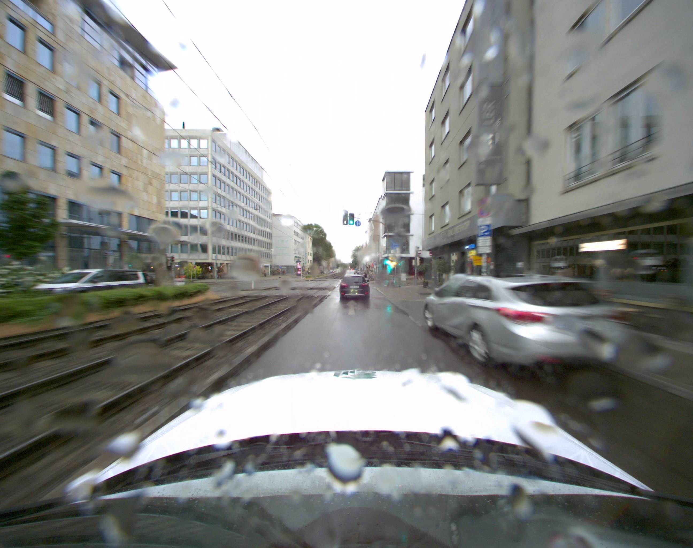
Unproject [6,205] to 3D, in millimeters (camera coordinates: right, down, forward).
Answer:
(-16682, -3167, 12522)

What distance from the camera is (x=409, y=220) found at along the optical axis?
41.0 metres

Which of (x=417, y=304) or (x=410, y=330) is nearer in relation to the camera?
(x=410, y=330)

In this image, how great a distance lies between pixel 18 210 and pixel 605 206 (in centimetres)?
2334

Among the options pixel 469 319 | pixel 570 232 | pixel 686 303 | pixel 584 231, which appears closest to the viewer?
pixel 469 319

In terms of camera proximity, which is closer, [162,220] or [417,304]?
[417,304]

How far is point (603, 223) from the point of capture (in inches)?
267

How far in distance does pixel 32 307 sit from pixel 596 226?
1555cm

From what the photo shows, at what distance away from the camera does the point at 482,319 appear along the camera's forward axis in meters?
4.20

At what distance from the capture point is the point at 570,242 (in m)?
9.90

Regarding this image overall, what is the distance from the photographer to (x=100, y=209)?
21.2m

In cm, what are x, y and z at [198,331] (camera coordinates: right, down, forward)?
(-429, 163, 727)

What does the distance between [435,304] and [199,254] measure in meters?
53.3

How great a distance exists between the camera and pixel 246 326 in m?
8.40

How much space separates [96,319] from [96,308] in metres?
0.77

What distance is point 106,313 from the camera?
907 cm

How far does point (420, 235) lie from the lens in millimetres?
41141

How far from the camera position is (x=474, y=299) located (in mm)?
4677

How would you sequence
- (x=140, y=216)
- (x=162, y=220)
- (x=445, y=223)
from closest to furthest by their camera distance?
(x=445, y=223)
(x=140, y=216)
(x=162, y=220)

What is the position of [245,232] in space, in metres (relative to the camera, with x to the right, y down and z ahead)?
(-26.88, -9.95, 65.80)

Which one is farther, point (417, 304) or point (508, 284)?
point (417, 304)

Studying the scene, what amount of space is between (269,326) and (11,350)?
5.32 m

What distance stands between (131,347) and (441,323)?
7074mm
